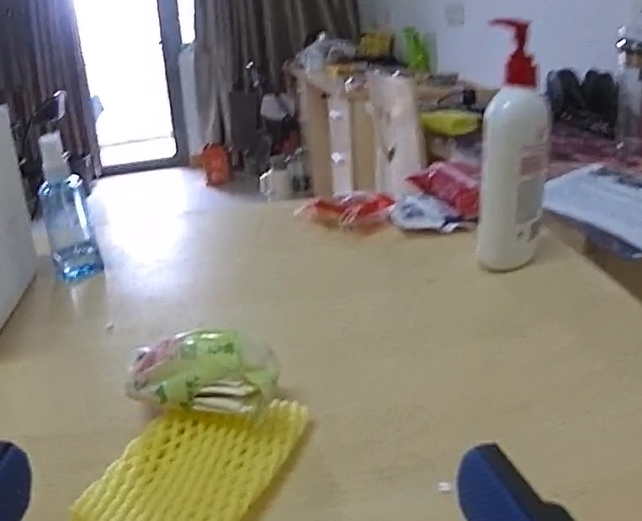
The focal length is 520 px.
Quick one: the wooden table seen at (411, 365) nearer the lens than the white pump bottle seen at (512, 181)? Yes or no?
Yes
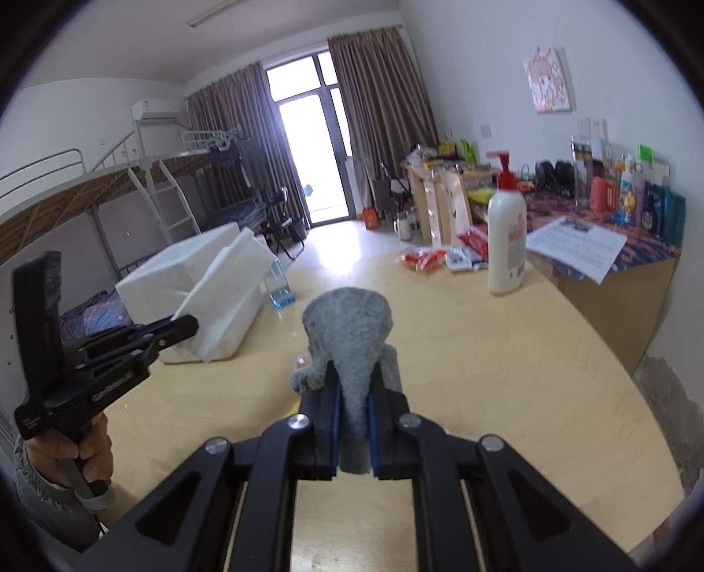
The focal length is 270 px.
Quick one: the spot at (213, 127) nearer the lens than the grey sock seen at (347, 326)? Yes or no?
No
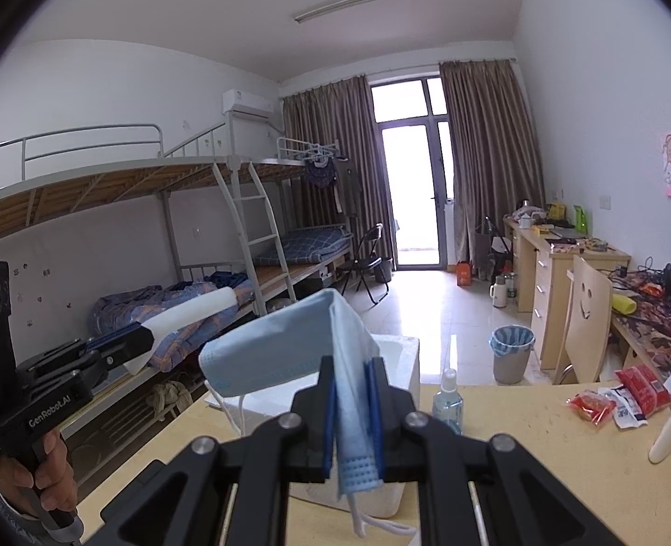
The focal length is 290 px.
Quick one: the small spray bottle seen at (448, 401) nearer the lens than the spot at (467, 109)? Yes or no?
Yes
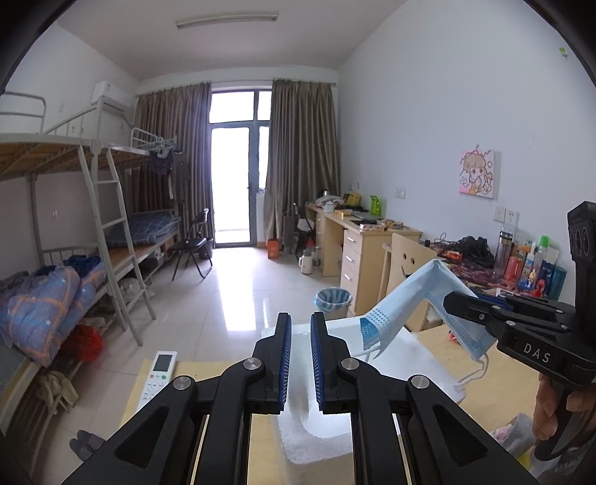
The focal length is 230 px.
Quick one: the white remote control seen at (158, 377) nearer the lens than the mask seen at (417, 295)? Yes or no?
No
